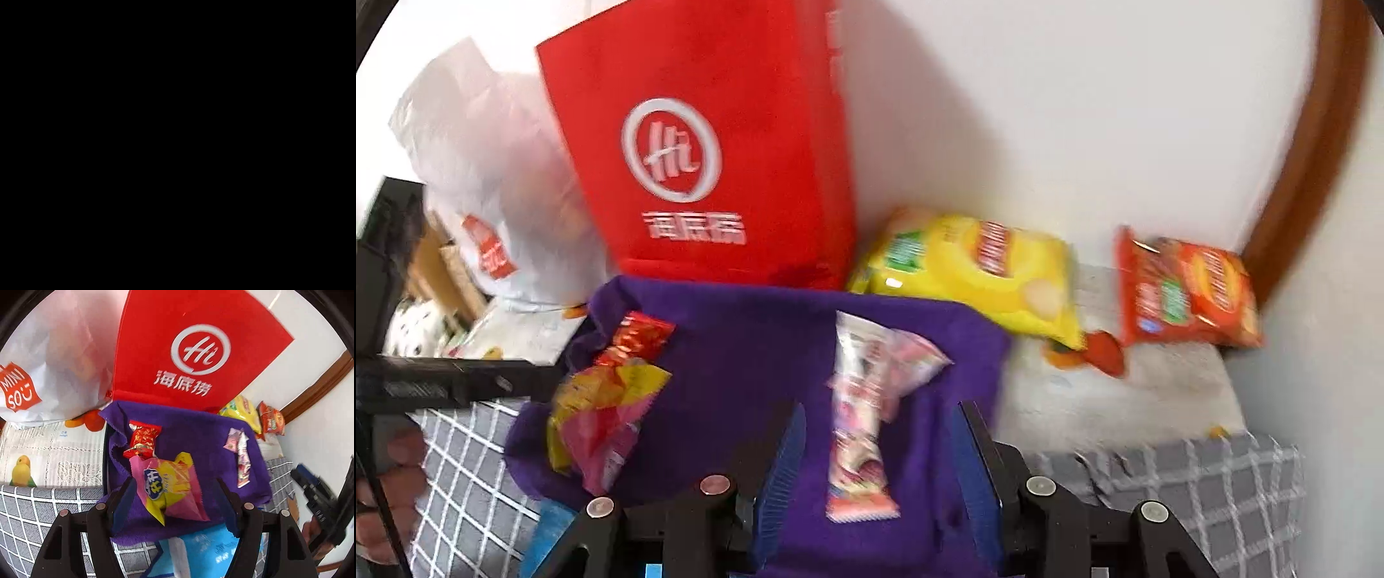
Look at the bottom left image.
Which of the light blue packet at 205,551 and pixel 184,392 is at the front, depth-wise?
The light blue packet at 205,551

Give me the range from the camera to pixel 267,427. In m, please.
Approximately 0.412 metres

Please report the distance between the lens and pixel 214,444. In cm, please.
Approximately 28.3 centimetres

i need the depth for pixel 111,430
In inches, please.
Approximately 7.4 inches

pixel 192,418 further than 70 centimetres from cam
No

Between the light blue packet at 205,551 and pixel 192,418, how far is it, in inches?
Approximately 9.2 inches

